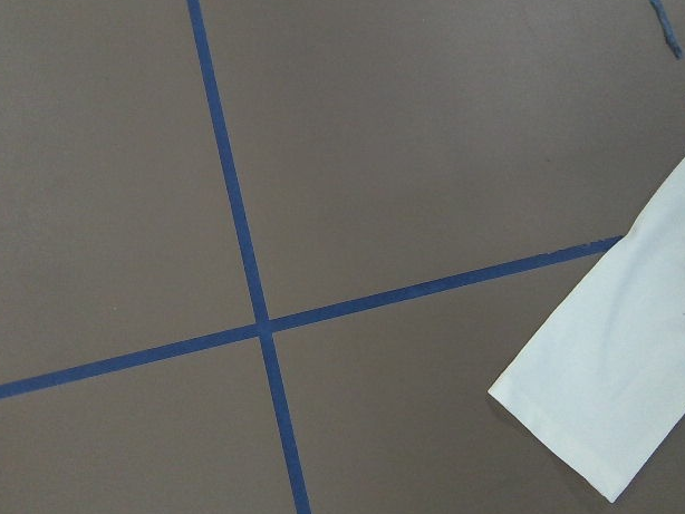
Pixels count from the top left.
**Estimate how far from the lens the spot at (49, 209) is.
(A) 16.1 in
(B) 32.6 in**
(A) 16.1 in

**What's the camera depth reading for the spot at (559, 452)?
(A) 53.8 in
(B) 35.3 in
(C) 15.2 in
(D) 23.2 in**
(C) 15.2 in

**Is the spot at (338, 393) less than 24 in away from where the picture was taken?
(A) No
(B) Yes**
(B) Yes

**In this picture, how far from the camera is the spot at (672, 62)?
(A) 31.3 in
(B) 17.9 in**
(B) 17.9 in

